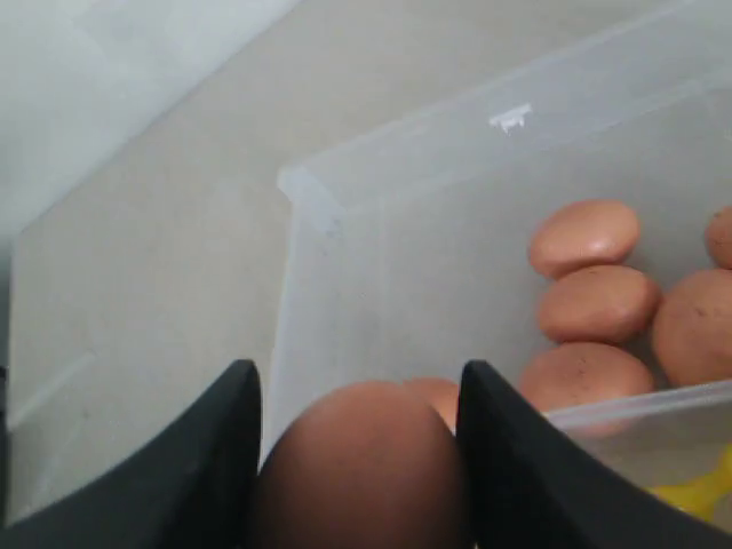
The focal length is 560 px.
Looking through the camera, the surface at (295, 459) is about 9.7 cm away.
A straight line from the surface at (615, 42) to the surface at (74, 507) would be 38.6 cm long.
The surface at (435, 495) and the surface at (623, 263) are 27.1 cm apart.
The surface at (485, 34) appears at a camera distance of 55.3 cm.
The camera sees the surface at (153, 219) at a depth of 65.6 cm.
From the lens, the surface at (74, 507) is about 6.7 cm away.
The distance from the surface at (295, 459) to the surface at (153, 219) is 61.0 cm.
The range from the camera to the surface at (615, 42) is 36.0 cm.
